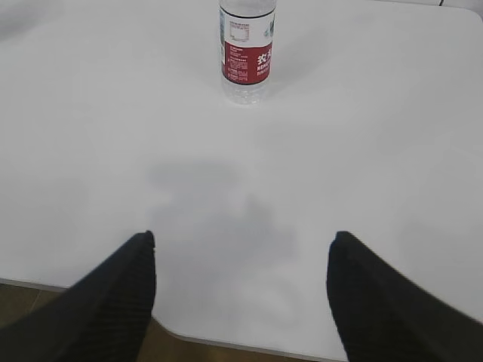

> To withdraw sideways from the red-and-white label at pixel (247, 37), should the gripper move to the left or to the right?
Left
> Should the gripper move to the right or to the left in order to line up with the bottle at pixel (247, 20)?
Right
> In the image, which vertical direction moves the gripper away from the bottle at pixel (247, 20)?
Down
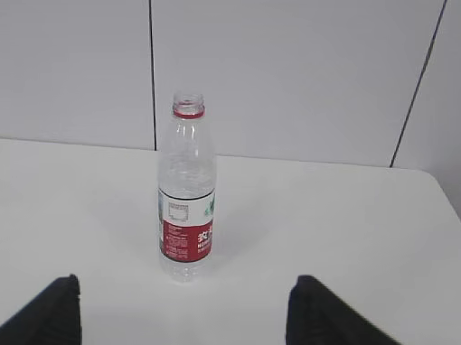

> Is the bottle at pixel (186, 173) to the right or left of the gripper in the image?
Right
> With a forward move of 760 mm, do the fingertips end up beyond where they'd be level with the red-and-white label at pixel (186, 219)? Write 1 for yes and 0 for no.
1
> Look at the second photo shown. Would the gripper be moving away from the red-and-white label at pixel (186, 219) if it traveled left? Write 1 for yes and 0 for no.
1
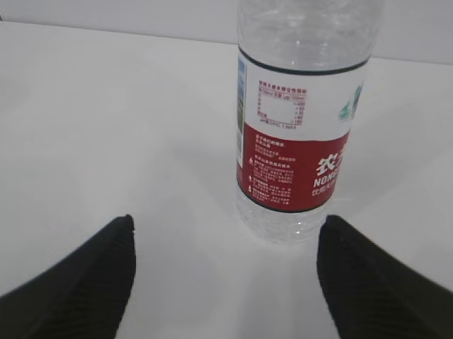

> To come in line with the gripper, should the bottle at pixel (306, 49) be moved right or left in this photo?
Left
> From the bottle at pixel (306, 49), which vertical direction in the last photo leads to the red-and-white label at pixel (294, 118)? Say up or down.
Down
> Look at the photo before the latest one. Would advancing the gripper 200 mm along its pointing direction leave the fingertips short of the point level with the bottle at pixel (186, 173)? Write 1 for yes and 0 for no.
1
